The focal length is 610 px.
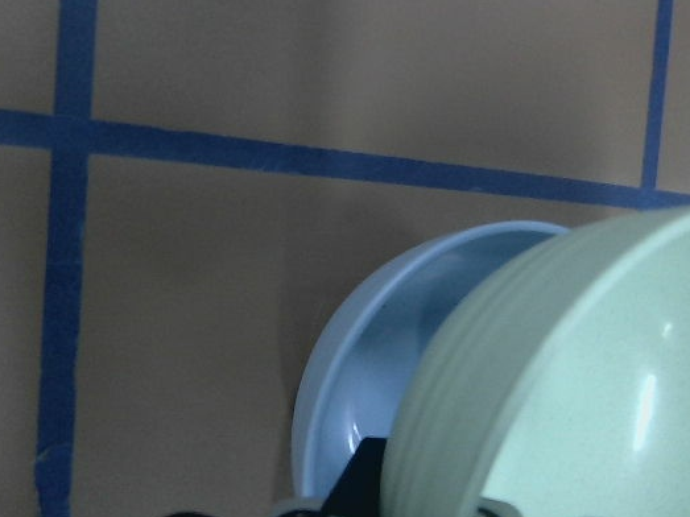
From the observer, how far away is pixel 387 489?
0.118 m

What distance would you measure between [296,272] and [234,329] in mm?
28

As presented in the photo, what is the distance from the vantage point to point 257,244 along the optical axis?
7.94 inches

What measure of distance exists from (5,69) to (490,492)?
0.173 m

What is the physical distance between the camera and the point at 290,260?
8.15 inches

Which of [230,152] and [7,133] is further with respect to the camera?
[230,152]

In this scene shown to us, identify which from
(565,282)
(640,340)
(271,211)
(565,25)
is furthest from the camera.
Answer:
(565,25)

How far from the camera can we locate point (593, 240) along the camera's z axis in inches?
4.39

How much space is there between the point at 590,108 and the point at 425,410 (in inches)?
7.68

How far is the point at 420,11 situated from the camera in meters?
0.221

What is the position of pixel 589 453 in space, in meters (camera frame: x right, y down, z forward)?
(0.065, 0.052, 0.164)

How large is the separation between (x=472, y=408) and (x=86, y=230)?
0.425ft

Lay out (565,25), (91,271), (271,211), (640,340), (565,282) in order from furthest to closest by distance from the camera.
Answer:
(565,25) → (271,211) → (91,271) → (640,340) → (565,282)

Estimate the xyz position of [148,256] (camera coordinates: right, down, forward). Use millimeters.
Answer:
(-60, -1, 188)

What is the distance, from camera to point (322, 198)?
0.690 feet

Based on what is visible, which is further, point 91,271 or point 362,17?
point 362,17

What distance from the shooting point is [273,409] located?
209 mm

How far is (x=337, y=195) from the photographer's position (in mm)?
212

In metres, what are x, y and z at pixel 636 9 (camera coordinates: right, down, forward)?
(0.127, -0.109, 0.266)

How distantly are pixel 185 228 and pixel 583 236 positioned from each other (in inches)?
4.81

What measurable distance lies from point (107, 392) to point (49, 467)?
27 mm

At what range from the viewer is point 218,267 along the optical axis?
0.197 m
